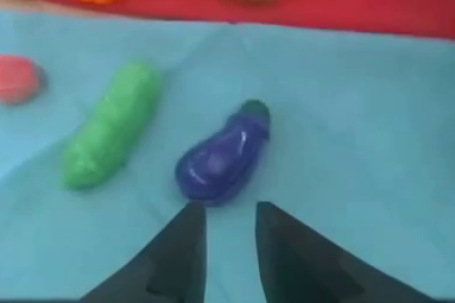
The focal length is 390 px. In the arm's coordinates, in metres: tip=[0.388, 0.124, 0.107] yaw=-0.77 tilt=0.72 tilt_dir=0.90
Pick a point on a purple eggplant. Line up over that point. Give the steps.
Purple eggplant: at (222, 156)
Going straight down, the gripper lands at: (237, 258)
Error right in the image ≈ -0.007 m
Error up in the image ≈ 0.052 m
Image right, in the arm's axes = (cos(yaw), sin(yaw)) = (cos(-0.77), sin(-0.77)) = (0.718, -0.696)
Image up, in the arm's axes = (-sin(yaw), cos(yaw)) = (0.696, 0.718)
Move = error right × image right + error up × image up = -0.007 × (0.718, -0.696) + 0.052 × (0.696, 0.718) = (0.031, 0.042) m
New position = tip + move = (0.388, 0.124) + (0.031, 0.042) = (0.419, 0.166) m
Length of the move = √(0.031² + 0.042²) = 0.052 m
Lined up already (within 0.02 m)? 0.052 ≥ 0.02, so no
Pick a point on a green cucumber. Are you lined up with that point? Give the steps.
Green cucumber: at (111, 124)
Going straight down, the gripper lands at: (237, 258)
Error right in the image ≈ -0.070 m
Error up in the image ≈ 0.073 m
Image right, in the arm's axes = (cos(yaw), sin(yaw)) = (cos(-0.77), sin(-0.77)) = (0.718, -0.696)
Image up, in the arm's axes = (-sin(yaw), cos(yaw)) = (0.696, 0.718)
Move = error right × image right + error up × image up = -0.070 × (0.718, -0.696) + 0.073 × (0.696, 0.718) = (0.001, 0.101) m
New position = tip + move = (0.388, 0.124) + (0.001, 0.101) = (0.389, 0.225) m
Length of the move = √(0.001² + 0.101²) = 0.101 m
Lined up (within 0.02 m)? 0.101 ≥ 0.02, so no
